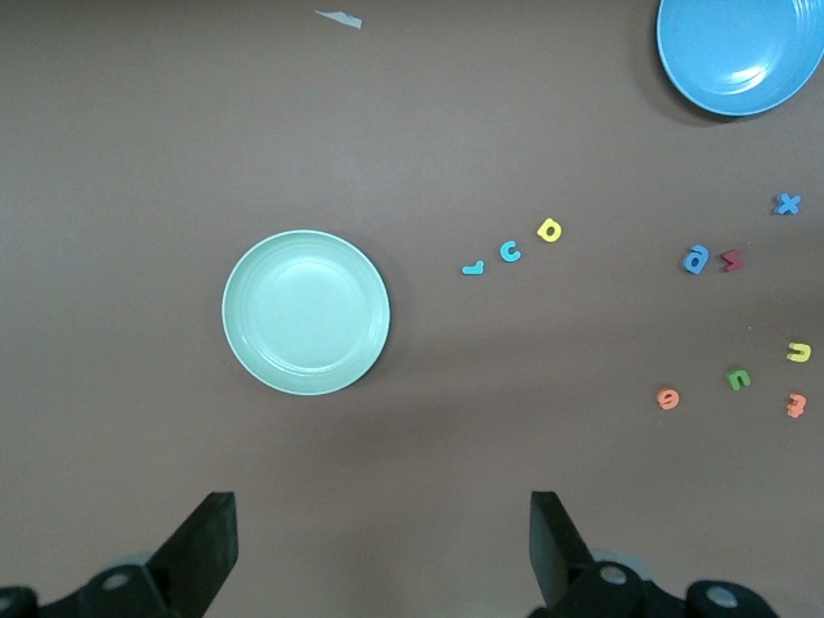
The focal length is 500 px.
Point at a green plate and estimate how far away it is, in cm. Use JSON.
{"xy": [304, 296], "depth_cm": 60.6}
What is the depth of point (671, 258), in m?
0.615
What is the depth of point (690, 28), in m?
0.574
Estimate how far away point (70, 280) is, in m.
0.601
